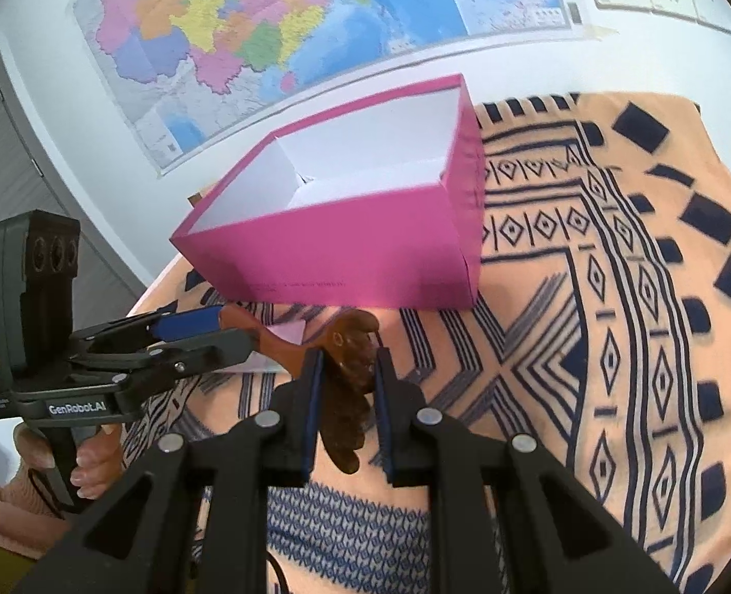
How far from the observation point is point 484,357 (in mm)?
190

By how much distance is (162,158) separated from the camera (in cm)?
61.5

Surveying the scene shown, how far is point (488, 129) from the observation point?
12.68 inches

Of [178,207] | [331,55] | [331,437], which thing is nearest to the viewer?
[331,437]

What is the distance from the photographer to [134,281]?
3.991 feet

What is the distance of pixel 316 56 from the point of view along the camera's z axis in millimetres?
343

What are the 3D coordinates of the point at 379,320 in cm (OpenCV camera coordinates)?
(1.1, 1.8, 24.8)

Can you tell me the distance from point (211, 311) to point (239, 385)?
0.086m

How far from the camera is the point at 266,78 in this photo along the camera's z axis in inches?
15.31

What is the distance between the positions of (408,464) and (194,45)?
2.066 ft

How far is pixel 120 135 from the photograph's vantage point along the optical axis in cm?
58.7

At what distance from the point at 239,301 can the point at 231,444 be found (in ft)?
0.986

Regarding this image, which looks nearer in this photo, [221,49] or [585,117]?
[585,117]

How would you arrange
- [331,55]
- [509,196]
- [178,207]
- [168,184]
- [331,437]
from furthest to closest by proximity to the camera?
[178,207], [168,184], [331,55], [509,196], [331,437]

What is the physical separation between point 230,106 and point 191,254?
0.338 meters

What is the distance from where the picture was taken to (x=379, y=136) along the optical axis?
37.3 cm

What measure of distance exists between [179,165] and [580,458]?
0.840 m

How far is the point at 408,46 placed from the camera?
0.300 m

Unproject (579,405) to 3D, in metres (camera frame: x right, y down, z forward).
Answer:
(0.120, 0.062, 0.139)

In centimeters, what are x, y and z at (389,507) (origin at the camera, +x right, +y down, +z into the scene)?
(1.5, 11.7, 14.7)

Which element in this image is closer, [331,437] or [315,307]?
[331,437]

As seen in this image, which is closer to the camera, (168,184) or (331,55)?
(331,55)

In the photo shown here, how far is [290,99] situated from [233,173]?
0.544ft
